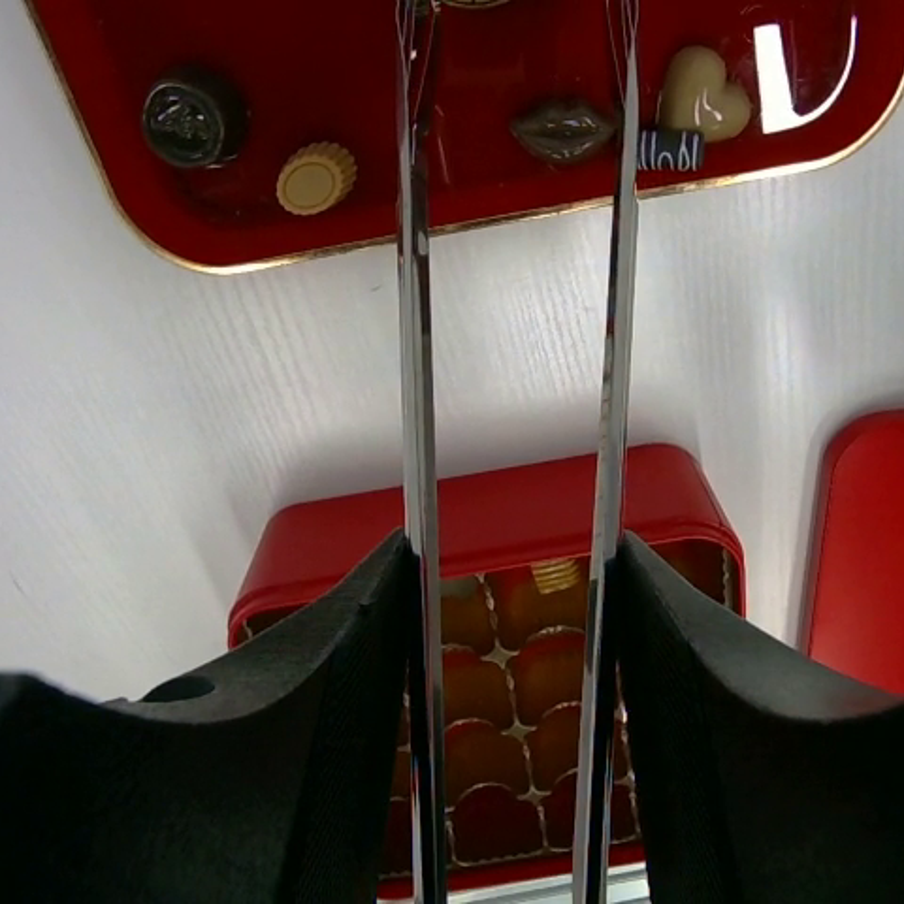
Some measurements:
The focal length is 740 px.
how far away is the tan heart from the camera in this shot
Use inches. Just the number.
8.6
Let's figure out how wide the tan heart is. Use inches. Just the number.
1.1
